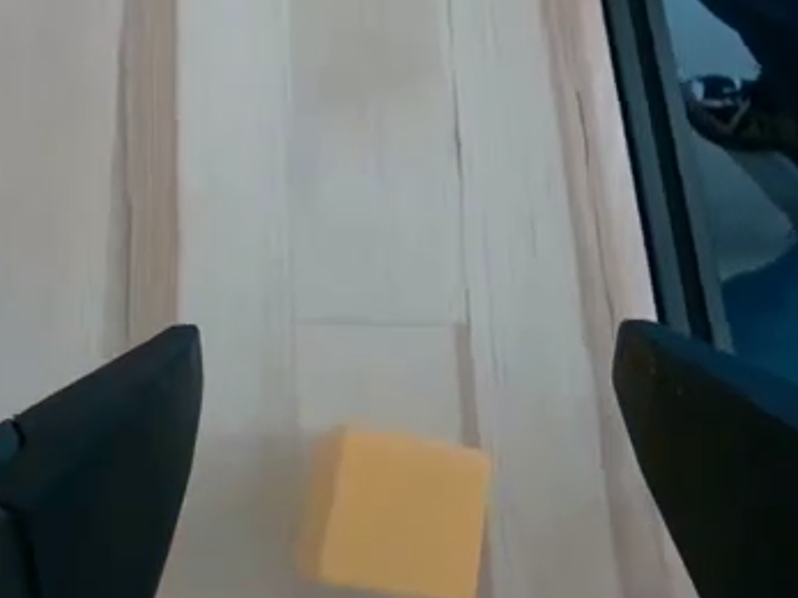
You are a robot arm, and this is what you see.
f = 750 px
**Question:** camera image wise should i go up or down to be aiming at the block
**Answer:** down

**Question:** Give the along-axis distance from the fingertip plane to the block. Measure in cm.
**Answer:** 1.9 cm

